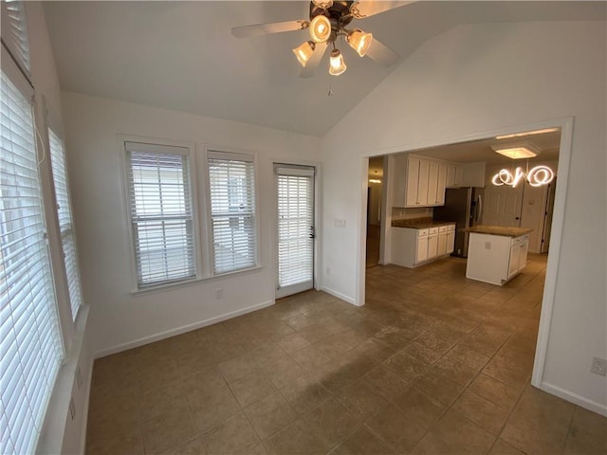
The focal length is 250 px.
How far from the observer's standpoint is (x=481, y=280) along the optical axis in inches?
182

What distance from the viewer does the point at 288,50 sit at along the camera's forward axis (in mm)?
2309

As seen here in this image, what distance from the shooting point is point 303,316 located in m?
3.35

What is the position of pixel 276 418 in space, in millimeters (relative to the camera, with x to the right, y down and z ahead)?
(-197, 1391, 1835)

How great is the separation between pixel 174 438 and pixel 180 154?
8.11 feet

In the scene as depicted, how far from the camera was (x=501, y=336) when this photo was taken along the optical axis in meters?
2.86

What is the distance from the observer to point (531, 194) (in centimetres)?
674

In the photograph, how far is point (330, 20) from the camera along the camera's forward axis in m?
1.52

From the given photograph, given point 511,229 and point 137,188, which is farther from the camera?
point 511,229

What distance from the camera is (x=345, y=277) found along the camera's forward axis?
3.80 meters

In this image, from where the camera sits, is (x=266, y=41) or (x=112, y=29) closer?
(x=112, y=29)

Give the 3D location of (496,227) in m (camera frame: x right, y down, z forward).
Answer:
(3.90, 0.01, 5.10)

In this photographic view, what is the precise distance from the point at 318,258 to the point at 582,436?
122 inches

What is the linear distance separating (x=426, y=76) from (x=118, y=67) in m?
2.86

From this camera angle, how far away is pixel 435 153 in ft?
17.9

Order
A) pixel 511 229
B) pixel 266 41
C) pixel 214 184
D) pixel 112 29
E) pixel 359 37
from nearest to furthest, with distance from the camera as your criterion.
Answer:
pixel 359 37
pixel 112 29
pixel 266 41
pixel 214 184
pixel 511 229

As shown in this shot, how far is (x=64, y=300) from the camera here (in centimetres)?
156

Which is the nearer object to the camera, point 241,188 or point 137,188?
point 137,188

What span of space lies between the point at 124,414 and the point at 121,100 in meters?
2.67

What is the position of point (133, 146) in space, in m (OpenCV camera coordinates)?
(-1.66, -0.79, 2.45)

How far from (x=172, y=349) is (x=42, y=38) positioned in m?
2.70

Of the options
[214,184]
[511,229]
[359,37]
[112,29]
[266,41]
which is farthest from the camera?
[511,229]

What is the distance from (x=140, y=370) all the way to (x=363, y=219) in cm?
299
